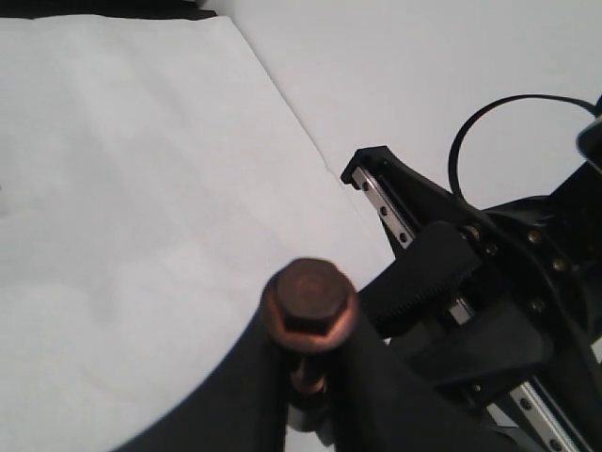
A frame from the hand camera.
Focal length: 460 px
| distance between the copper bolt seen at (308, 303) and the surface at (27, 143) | 44.8 centimeters |
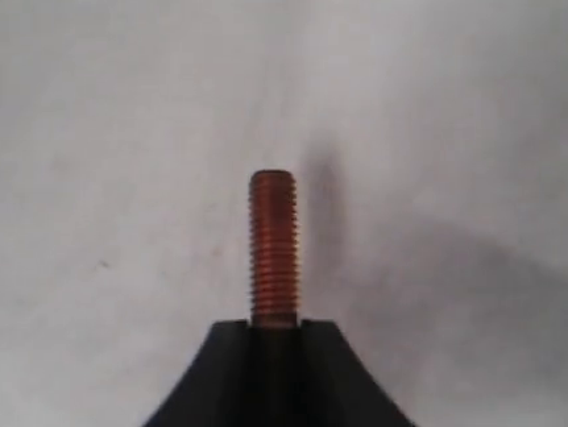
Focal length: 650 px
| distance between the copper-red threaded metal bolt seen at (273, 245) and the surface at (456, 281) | 6.1 centimeters |
